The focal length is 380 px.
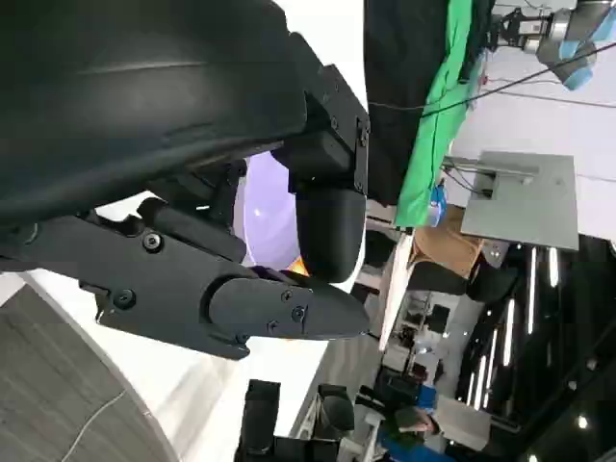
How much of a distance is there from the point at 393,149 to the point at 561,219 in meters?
0.736

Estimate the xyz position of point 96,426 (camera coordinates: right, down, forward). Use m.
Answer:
(-0.645, 0.583, 1.119)

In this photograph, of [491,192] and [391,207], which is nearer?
[391,207]

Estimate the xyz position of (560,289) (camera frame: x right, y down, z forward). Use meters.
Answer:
(3.195, 0.735, 4.844)

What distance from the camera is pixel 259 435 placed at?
0.953ft

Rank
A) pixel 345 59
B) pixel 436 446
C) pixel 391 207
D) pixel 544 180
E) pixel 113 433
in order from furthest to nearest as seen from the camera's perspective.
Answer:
pixel 436 446
pixel 544 180
pixel 113 433
pixel 391 207
pixel 345 59

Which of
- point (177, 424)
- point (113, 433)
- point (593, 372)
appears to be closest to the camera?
point (177, 424)

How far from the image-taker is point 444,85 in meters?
0.784

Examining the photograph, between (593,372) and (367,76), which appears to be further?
(593,372)

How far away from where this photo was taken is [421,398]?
16.343 feet

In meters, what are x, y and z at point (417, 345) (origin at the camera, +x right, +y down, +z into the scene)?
(1.486, 1.611, 5.395)

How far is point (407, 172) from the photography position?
3.003ft

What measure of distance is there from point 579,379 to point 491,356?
1.263 metres

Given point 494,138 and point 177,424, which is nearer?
point 177,424

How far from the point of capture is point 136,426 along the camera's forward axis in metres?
1.287

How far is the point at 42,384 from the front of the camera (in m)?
0.930

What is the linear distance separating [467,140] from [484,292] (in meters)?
0.962

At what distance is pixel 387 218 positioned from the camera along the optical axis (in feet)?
3.410

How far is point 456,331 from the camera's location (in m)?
5.437

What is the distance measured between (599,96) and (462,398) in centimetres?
461.3

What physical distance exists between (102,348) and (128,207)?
0.289 ft

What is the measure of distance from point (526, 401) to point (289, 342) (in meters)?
5.504

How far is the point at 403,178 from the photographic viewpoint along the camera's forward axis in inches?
36.84
